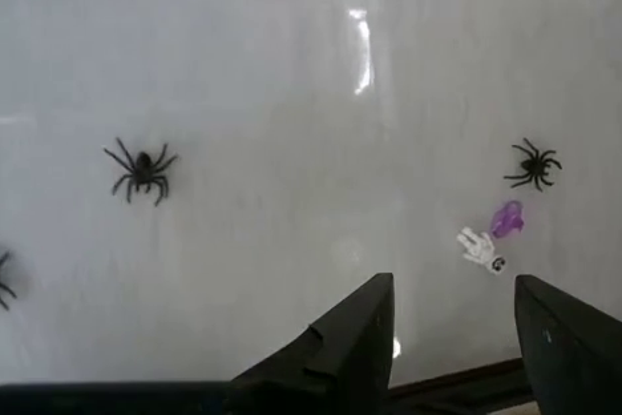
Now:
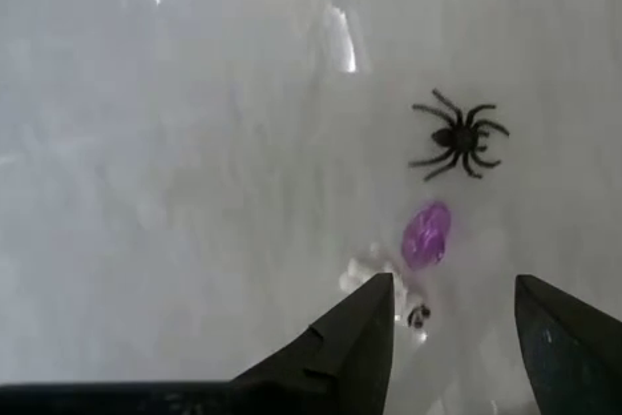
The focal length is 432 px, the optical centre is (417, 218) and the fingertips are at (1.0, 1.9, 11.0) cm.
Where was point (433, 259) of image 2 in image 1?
[509, 233]
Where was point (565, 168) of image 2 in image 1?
[590, 192]
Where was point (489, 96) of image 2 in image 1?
[554, 145]
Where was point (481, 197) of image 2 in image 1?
[541, 201]
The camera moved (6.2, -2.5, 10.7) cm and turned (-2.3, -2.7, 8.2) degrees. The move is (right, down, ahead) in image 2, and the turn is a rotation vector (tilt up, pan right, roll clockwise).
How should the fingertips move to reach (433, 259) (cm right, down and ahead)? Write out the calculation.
Same point in image 1: (509, 233)
Lens distortion: small
With the camera's turn undone = (509, 233) rotated by (2.3, 2.7, -8.2) degrees = (530, 201)
Shift in x = 530 − 433 = 97 px
Pixels from centre = 530 − 417 = 113 px
Depth = (focal length × move right − pixels from centre × move ahead) / shift = (432 × 6.2 − 113 × 10.7) / 97 = (2678.4 − 1209.1) / 97 = 1469.3 / 97 = 15.1 cm
Right of the camera = (x − centre x) × depth / focal length = (433 − 417) × 15.1 / 432 = 0.6 cm
Down from the camera = (y − centre y) × depth / focal length = (259 − 218) × 15.1 / 432 = 1.4 cm
From the fingertips = (right, down, depth) − fingertips = (0.6, 1.4, 15.1) − (1.0, 1.9, 11.0) = (-0.4, -0.5, 4.1) cm
If I closed now, would that point be between the fingertips? no
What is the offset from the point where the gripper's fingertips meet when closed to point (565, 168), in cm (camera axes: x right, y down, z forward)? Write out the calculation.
Same point in image 1: (590, 192)
Lens distortion: small
With the camera's turn undone = (590, 192) rotated by (2.3, 2.7, -8.2) degrees = (608, 147)
Shift in x = 608 − 565 = 43 px
Pixels from centre = 608 − 417 = 191 px
Depth = (focal length × move right − pixels from centre × move ahead) / shift = (432 × 6.2 − 191 × 10.7) / 43 = (2678.4 − 2043.7) / 43 = 634.7 / 43 = 14.8 cm
Right of the camera = (x − centre x) × depth / focal length = (565 − 417) × 14.8 / 432 = 5.1 cm
Down from the camera = (y − centre y) × depth / focal length = (168 − 218) × 14.8 / 432 = -1.7 cm
From the fingertips = (right, down, depth) − fingertips = (5.1, -1.7, 14.8) − (1.0, 1.9, 11.0) = (4.1, -3.6, 3.8) cm
If I closed now, would that point be between the fingertips? no
